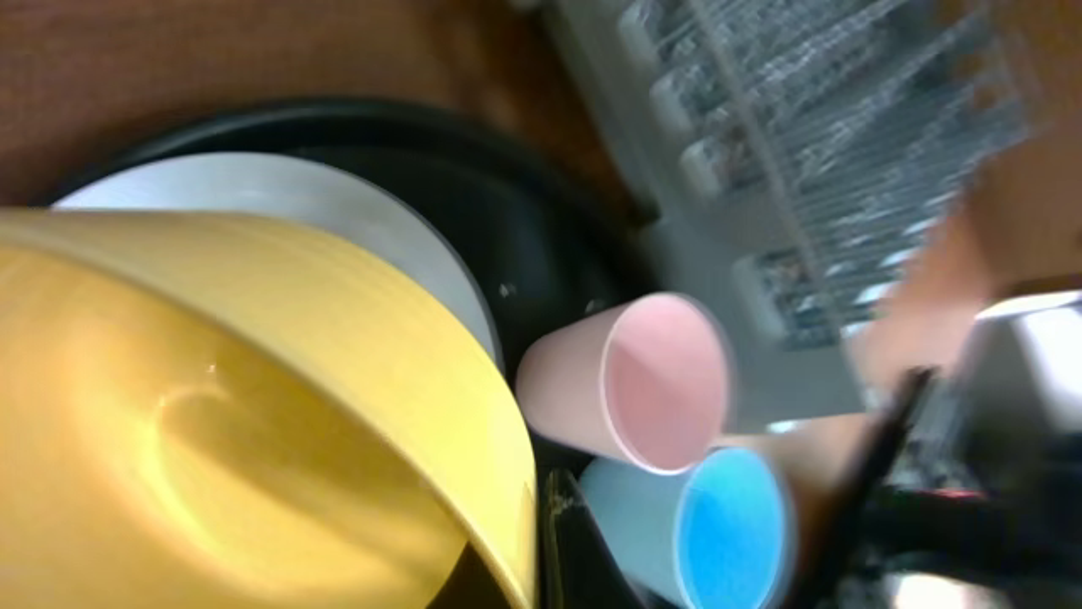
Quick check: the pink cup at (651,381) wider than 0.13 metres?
No.
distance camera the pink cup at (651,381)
The camera is 272 millimetres from the pink cup at (651,381).
